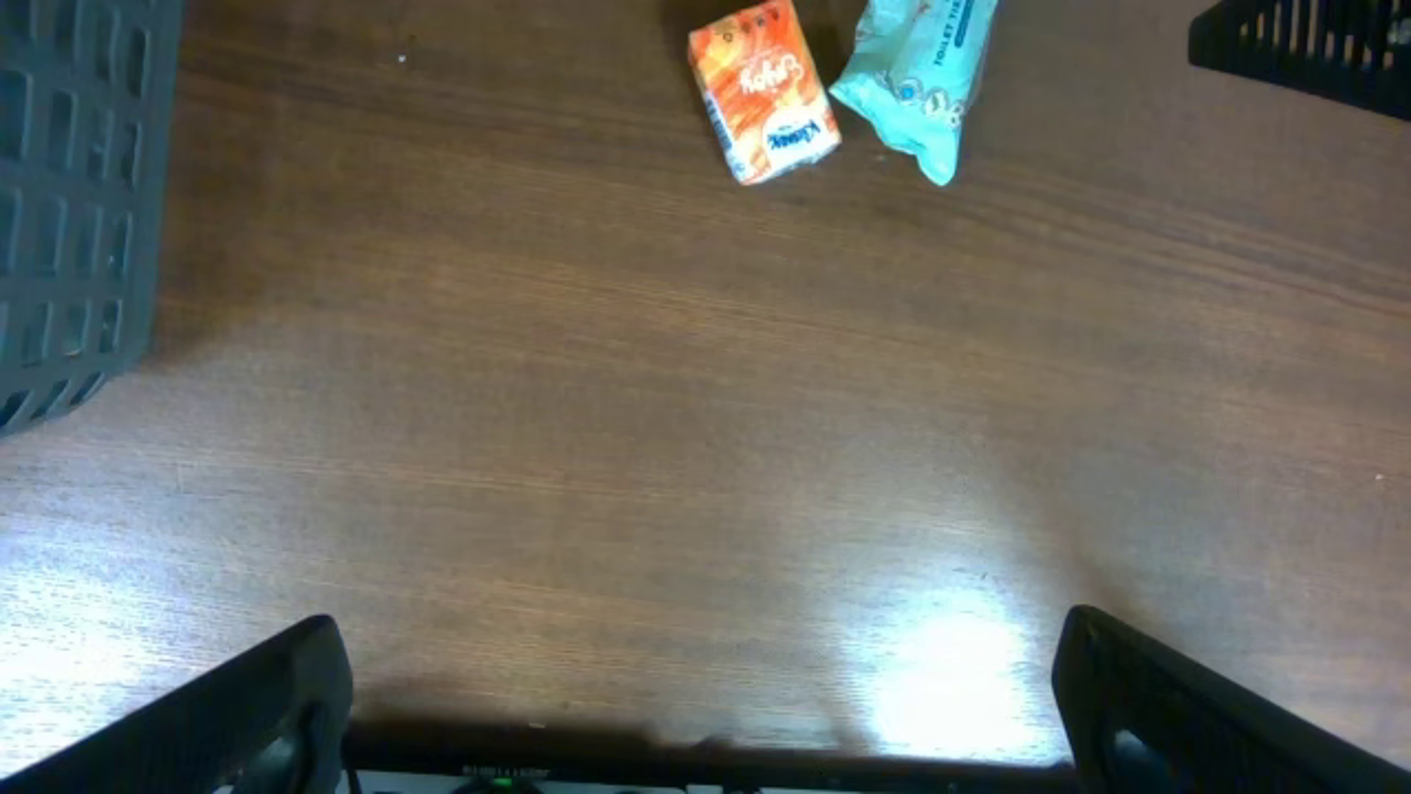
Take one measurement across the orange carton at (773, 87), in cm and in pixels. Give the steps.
Actual span ≈ 5.5 cm
Edge pixels: (708, 112), (815, 72)
Span in the image = √((815 - 708)² + (112 - 72)²) = 114 px
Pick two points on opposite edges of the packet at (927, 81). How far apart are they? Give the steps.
Actual span ≈ 6.5 cm
Edge pixels: (849, 59), (976, 95)
Span in the image = √((976 - 849)² + (95 - 59)²) = 132 px
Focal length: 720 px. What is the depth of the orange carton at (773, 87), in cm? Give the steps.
Depth = focal length · actual span / span in the image = 720 · 5.5 / 114 = 34.7 cm
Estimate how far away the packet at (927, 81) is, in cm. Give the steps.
Depth = focal length · actual span / span in the image = 720 · 6.5 / 132 = 35.5 cm
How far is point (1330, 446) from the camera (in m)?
0.453
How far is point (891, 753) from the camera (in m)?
0.431
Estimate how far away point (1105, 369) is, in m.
0.421
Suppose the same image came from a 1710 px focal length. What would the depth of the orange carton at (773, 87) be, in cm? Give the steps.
Depth = focal length · actual span / span in the image = 1710 · 5.5 / 114 = 82.5 cm
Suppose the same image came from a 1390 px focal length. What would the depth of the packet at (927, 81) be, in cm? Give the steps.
Depth = focal length · actual span / span in the image = 1390 · 6.5 / 132 = 68.4 cm
